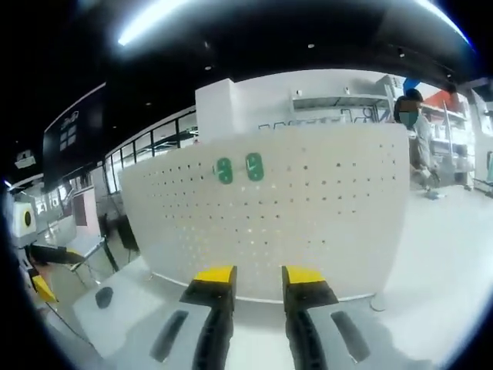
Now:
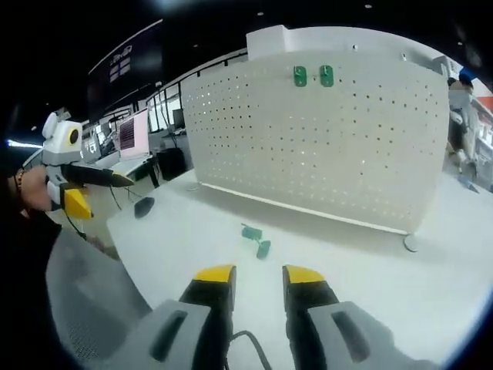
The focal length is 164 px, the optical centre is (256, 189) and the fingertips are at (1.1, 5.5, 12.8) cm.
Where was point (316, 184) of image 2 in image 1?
[272, 261]
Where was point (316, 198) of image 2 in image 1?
[274, 276]
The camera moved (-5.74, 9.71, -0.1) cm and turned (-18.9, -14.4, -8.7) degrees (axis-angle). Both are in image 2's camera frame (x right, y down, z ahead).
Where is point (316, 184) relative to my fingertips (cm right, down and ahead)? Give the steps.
Same point in image 1: (272, 261)
Lens distortion: too large to triangulate
Depth ≈ 34.5 cm
Right of the camera ≈ 13.4 cm
Down from the camera ≈ -1.1 cm
Offset = (right, down, depth) - fingertips = (13.4, -1.1, 34.5) - (1.1, 5.5, 12.8) = (12.3, -6.6, 21.7) cm
If I closed now, would that point be between the fingertips? no
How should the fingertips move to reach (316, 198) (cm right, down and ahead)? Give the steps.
Same point in image 1: (274, 276)
Lens distortion: too large to triangulate
Depth ≈ 36.0 cm
Right of the camera ≈ 14.0 cm
Down from the camera ≈ 2.1 cm
Offset = (right, down, depth) - fingertips = (14.0, 2.1, 36.0) - (1.1, 5.5, 12.8) = (12.9, -3.4, 23.2) cm
If I closed now, would that point be between the fingertips? no
